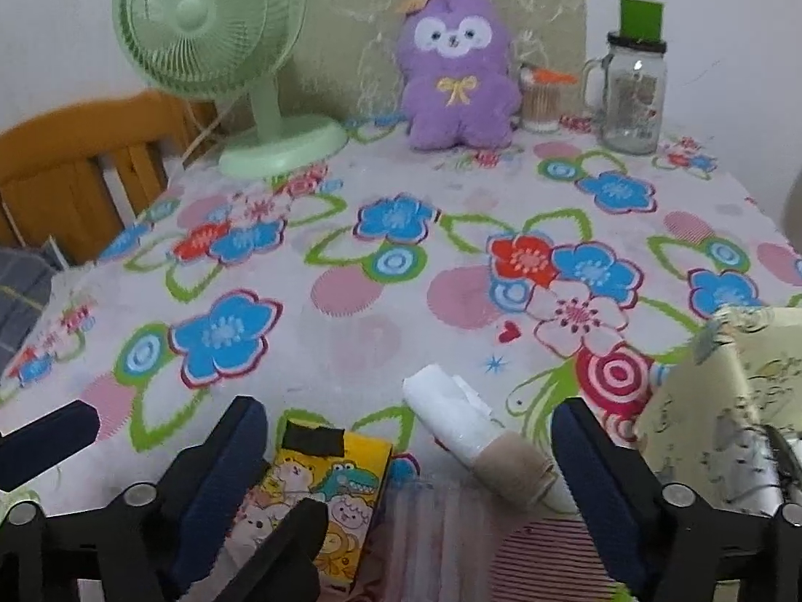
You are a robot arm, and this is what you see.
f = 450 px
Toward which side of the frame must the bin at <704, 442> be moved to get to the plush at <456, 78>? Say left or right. left
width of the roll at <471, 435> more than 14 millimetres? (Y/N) Y
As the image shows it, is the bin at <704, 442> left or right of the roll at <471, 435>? right
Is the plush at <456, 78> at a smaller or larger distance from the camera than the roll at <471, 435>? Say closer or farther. farther
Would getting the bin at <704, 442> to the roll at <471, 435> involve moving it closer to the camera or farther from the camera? farther
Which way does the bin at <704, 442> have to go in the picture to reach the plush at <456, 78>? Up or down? up
